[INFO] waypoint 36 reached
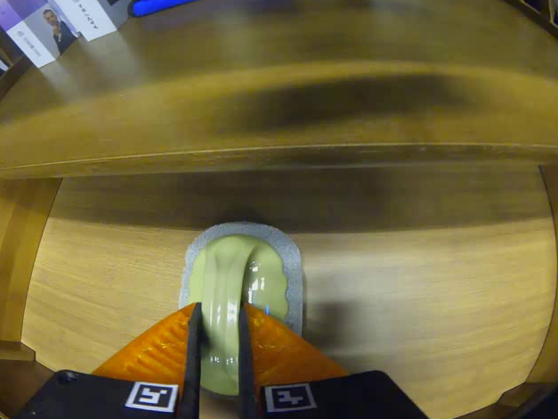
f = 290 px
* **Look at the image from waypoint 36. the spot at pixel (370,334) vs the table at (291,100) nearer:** table at (291,100)
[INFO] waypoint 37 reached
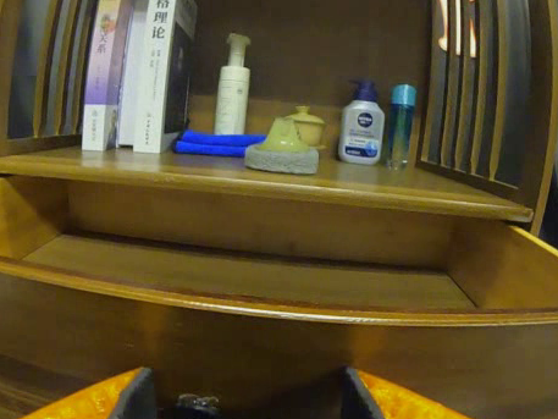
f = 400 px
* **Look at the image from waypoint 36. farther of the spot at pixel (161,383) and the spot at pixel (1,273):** spot at pixel (1,273)
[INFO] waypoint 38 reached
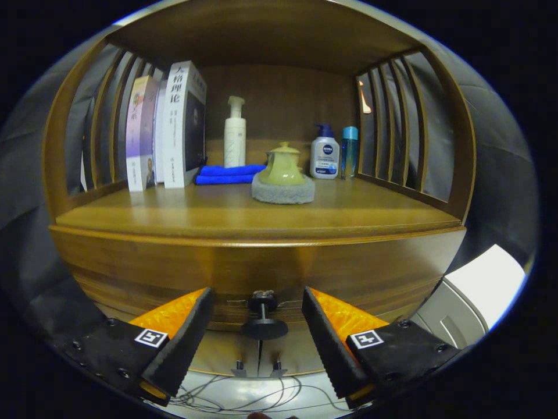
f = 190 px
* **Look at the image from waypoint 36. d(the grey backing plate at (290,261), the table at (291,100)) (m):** 0.101
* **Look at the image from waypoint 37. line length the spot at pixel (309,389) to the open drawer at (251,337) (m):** 0.033
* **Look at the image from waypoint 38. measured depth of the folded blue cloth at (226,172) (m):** 0.297
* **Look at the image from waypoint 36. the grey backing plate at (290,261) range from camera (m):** 0.162
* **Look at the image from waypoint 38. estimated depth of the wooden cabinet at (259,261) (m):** 0.125
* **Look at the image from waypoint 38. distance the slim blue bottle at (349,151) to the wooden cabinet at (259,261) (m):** 0.361
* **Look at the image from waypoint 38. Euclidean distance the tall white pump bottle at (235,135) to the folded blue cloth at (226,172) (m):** 0.100
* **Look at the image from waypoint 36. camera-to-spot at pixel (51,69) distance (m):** 0.158
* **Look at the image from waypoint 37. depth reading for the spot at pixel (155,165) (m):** 0.350
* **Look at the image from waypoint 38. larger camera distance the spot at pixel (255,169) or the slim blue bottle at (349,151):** slim blue bottle at (349,151)
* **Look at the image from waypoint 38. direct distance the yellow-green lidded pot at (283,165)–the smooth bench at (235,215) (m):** 0.086
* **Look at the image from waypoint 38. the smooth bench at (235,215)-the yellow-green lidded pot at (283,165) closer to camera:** smooth bench
